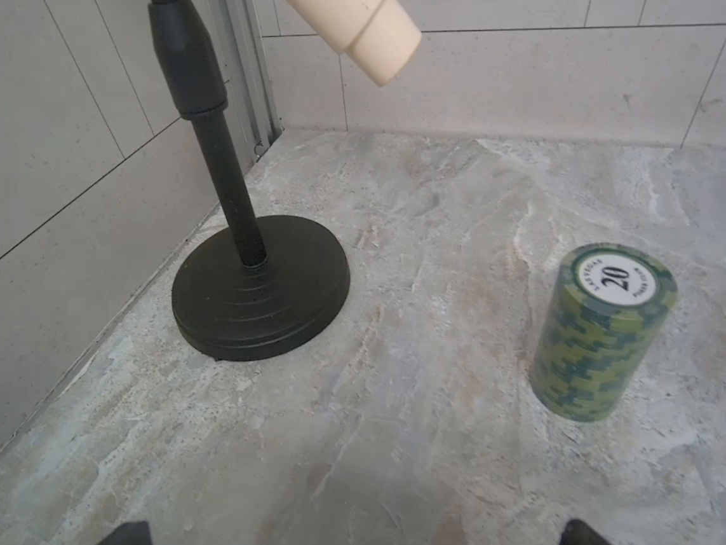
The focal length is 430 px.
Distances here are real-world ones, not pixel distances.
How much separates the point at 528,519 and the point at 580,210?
20.7 centimetres

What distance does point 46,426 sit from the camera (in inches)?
8.74

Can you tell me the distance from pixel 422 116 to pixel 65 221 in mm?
315

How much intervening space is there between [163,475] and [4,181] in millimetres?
196

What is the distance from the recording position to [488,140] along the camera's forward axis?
383 millimetres

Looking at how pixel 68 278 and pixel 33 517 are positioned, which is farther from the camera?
pixel 68 278

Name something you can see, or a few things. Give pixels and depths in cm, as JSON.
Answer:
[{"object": "black microphone stand", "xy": [261, 289], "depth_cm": 25.4}]

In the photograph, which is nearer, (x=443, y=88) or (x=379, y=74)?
(x=379, y=74)

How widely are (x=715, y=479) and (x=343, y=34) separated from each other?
22.0 centimetres

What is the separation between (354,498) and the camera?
7.02 inches

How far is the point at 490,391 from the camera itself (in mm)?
208

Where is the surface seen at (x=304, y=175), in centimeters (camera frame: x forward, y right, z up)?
(37.9, -5.3, 7.9)

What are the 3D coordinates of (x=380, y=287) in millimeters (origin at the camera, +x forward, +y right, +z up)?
(269, 10, -10)

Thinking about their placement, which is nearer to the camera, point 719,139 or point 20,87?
point 20,87

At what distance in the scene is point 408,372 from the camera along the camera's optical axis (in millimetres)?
221

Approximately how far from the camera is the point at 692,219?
0.28m

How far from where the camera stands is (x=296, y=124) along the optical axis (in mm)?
466

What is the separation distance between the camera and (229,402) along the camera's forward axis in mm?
220
